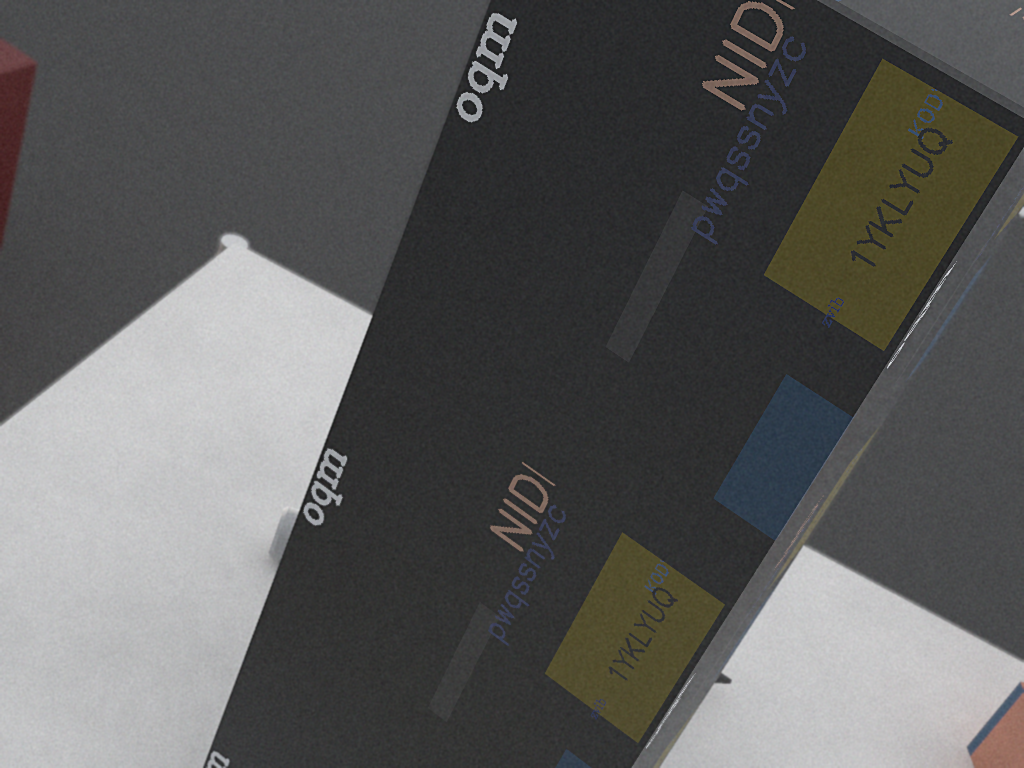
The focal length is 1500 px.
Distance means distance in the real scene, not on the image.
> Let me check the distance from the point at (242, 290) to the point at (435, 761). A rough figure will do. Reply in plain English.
I get 239 millimeters.
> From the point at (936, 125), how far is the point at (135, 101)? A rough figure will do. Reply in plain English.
I'd say 3381 millimeters.
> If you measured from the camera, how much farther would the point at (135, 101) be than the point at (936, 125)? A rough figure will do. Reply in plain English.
3204 millimeters farther.
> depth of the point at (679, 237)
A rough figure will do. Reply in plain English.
Around 192 millimeters.
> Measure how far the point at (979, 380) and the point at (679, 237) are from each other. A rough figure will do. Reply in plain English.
approx 3768 millimeters
